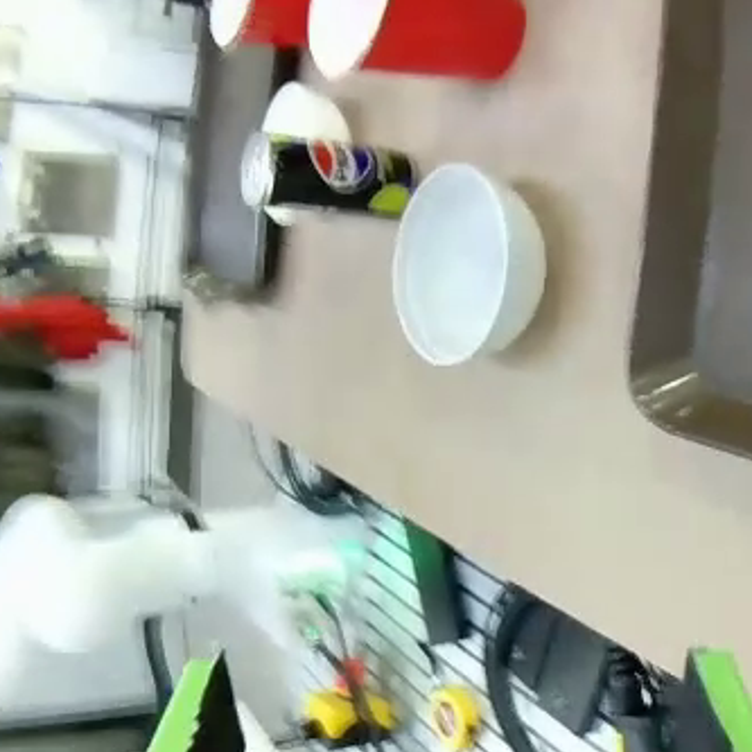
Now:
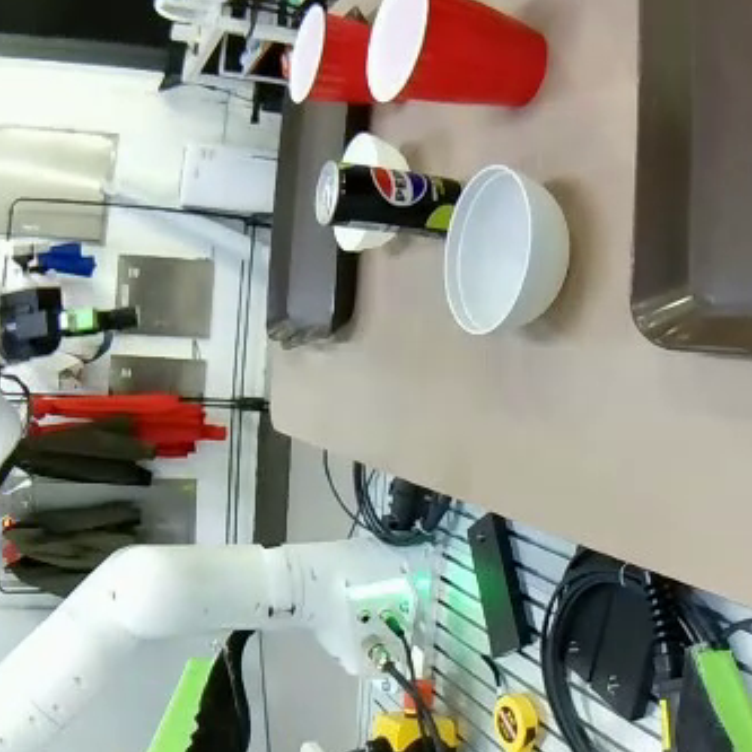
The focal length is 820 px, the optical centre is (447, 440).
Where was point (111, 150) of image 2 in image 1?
[18, 44]
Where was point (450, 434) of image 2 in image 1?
[392, 442]
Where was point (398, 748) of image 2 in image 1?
[334, 733]
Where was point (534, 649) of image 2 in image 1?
[473, 644]
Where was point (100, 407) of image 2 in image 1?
[4, 312]
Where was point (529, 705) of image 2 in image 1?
[469, 701]
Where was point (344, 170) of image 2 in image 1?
[277, 145]
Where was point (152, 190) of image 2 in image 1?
[59, 86]
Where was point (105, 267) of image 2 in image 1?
[8, 165]
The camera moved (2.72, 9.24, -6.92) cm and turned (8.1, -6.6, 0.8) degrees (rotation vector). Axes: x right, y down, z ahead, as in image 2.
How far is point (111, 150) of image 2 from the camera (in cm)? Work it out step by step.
Same point in image 1: (18, 44)
Lens distortion: too large to triangulate
Depth by eye ~ 360.1 cm
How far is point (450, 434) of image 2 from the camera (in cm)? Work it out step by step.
Same point in image 1: (392, 442)
Lens distortion: small
Without the rotation = (392, 442) rotated by (-8.1, 6.6, -0.8) degrees = (487, 559)
Disparity in y = 559 - 434 = 125 px
Pixels from centre = 559 - 440 = 119 px
Depth = (focal length * move down - pixels from centre * move ahead) / disparity = (820 * 9.24 - 119 * (-6.92)) / 125 = (7576.8 - (-823.48)) / 125 = 8400.28 / 125 = 67.2 cm
